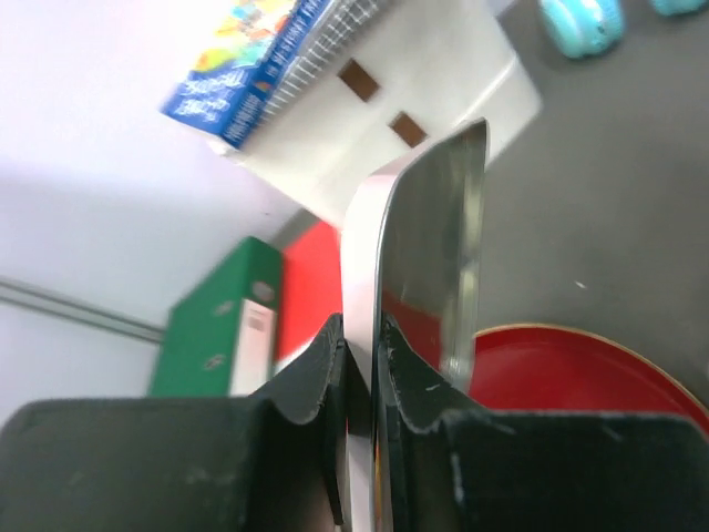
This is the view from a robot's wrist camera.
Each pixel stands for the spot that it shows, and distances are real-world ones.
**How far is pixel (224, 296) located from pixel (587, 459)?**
Looks like 24.7 in.

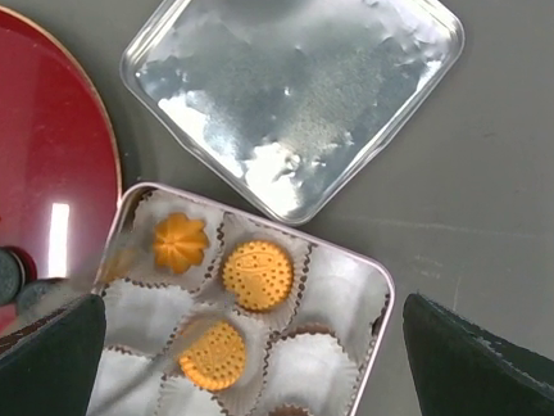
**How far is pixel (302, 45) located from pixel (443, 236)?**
Looks like 6.6 in.

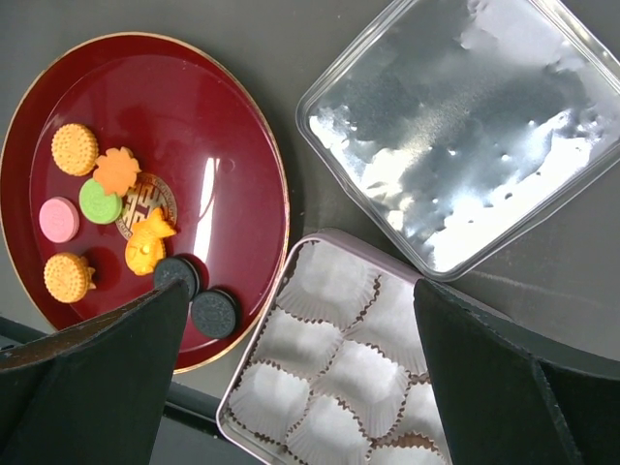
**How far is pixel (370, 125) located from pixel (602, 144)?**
Looks like 6.3 in.

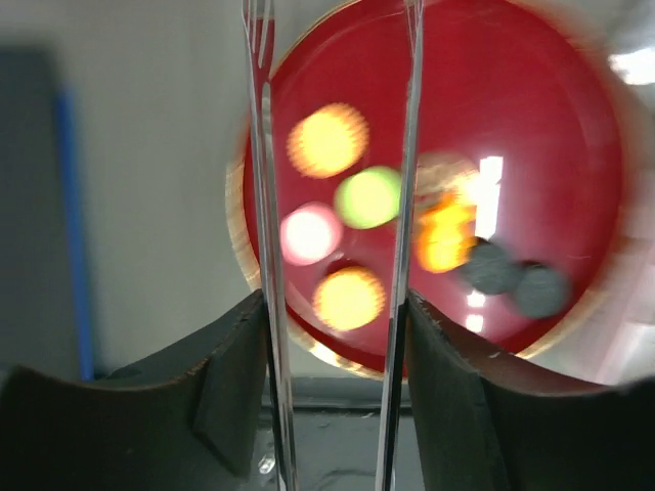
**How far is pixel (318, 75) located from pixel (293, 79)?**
Looks like 0.8 in.

